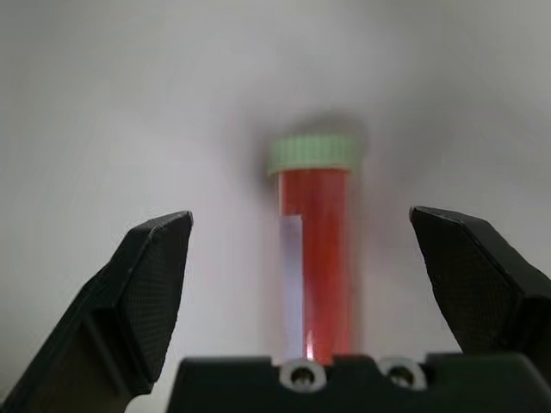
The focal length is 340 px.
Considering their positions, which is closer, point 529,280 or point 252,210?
point 529,280

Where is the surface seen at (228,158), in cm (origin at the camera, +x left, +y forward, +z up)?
(1.8, 14.5, 2.0)

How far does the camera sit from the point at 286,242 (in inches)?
4.97

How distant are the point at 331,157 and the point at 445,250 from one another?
5.2cm

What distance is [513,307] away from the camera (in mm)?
61

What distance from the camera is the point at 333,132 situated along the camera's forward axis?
0.450ft

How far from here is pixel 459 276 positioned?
7.7 cm

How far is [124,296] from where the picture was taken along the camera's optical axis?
62mm

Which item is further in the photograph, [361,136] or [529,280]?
[361,136]

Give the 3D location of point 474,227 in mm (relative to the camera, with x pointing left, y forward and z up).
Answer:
(-45, 75, -5)

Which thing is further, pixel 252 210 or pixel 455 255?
pixel 252 210

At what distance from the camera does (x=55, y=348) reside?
54 mm

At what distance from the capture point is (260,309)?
0.14 meters

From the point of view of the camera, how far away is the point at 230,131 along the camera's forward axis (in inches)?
5.73

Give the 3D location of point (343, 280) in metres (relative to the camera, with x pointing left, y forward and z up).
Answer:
(-0.026, 0.125, -0.027)

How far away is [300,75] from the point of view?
0.14 m

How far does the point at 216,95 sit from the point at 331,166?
0.06 metres

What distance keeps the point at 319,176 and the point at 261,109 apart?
43 millimetres

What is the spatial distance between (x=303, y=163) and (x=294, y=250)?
32 millimetres

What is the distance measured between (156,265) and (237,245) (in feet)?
0.23

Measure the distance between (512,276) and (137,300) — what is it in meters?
0.07
